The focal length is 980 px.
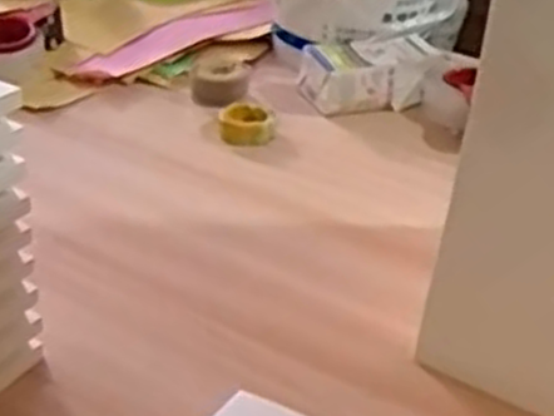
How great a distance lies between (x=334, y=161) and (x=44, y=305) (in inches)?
15.73

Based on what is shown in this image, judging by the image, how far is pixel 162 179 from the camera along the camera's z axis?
99.6 centimetres

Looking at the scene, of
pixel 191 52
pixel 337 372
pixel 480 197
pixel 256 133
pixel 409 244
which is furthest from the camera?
pixel 191 52

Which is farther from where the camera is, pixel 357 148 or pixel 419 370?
pixel 357 148

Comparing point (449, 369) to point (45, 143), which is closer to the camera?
point (449, 369)

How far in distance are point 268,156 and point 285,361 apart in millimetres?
323

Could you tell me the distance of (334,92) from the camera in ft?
3.771

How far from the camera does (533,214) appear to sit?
0.712 metres

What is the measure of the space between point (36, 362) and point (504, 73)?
40.2 cm

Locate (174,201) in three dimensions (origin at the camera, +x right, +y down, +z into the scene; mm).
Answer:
(-101, -7, 969)

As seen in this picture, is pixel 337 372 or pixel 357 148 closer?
pixel 337 372

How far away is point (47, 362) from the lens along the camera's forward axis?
749 millimetres

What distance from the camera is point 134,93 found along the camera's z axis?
1.165 metres

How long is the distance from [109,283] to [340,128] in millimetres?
393

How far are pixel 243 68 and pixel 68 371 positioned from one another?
556mm

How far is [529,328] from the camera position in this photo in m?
0.746

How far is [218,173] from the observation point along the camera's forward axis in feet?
3.356

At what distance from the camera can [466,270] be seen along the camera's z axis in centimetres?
74.7

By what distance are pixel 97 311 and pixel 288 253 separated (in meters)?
0.198

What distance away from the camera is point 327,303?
851 millimetres

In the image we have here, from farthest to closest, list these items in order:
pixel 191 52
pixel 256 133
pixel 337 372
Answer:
1. pixel 191 52
2. pixel 256 133
3. pixel 337 372

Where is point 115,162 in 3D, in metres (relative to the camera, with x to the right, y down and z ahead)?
(-0.168, -0.048, 1.013)

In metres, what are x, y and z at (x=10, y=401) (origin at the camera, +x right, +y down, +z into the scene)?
(-0.192, 0.139, 0.713)
